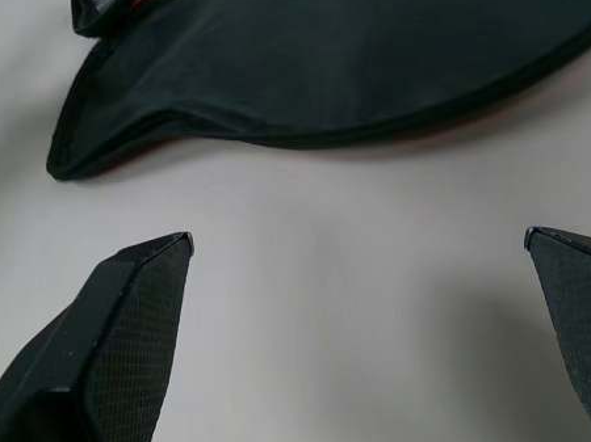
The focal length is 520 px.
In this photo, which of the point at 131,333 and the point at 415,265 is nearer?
the point at 131,333

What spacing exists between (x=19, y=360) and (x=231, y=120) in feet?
0.488

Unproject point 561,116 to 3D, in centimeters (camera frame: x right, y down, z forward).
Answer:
(7.4, -2.9, 14.2)

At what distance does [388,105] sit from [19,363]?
0.132m

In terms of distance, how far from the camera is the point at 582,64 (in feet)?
0.480

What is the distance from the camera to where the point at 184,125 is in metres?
0.216

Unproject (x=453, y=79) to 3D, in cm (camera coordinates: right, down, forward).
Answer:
(4.8, -4.3, 15.6)

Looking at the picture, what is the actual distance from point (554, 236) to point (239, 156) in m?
0.135

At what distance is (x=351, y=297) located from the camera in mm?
148

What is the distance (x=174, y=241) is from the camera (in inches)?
3.77

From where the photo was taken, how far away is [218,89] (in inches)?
8.44

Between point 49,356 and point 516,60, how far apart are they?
143 millimetres

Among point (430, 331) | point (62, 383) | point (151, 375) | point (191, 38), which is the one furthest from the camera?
point (191, 38)

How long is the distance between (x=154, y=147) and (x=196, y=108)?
3.6 centimetres

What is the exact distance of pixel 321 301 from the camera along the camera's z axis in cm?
15.2

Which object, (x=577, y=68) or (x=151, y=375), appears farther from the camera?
(x=577, y=68)

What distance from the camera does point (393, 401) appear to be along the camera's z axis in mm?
127

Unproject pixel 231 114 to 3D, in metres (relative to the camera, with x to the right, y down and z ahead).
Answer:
(-0.025, -0.042, 0.203)

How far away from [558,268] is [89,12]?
0.318 meters

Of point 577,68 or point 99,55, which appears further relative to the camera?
point 99,55

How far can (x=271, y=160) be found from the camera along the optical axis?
19.5cm

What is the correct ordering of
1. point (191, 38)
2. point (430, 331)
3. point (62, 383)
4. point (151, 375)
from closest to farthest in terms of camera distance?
point (62, 383), point (151, 375), point (430, 331), point (191, 38)

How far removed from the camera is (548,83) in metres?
0.149
